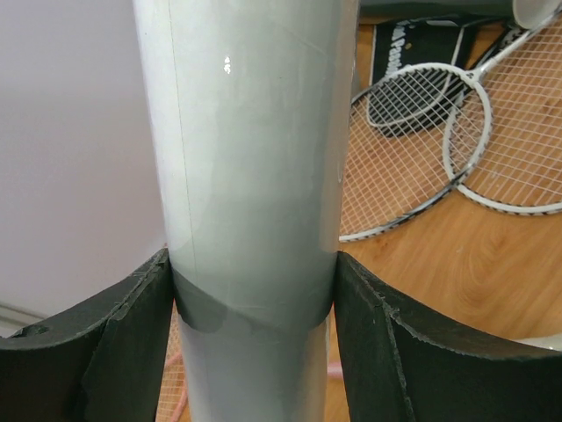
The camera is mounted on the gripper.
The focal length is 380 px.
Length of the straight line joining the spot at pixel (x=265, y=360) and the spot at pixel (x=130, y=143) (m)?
~0.642 meters

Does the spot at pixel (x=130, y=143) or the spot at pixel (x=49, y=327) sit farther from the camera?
the spot at pixel (x=130, y=143)

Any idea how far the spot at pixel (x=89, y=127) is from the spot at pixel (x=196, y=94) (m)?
~0.638 meters

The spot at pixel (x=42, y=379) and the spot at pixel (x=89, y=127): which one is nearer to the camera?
the spot at pixel (x=42, y=379)

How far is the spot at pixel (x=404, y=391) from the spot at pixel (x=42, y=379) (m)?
~0.067 meters

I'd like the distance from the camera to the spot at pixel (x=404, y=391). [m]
~0.079 meters

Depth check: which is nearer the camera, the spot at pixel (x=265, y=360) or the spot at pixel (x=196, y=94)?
the spot at pixel (x=196, y=94)

